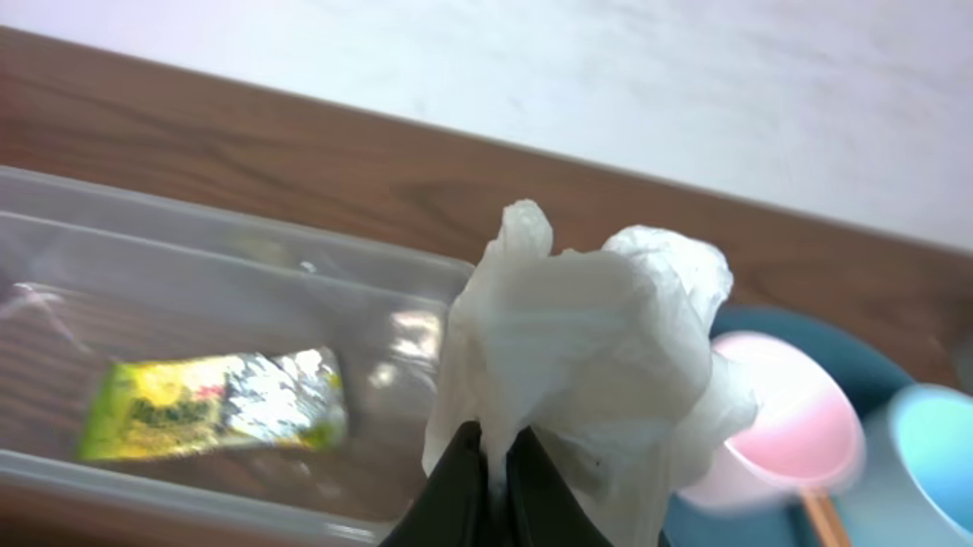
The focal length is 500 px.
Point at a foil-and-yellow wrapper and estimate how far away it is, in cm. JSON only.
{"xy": [177, 409], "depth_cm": 26.7}
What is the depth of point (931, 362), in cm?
38.0
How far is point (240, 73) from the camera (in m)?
0.478
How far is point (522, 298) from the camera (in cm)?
9.6
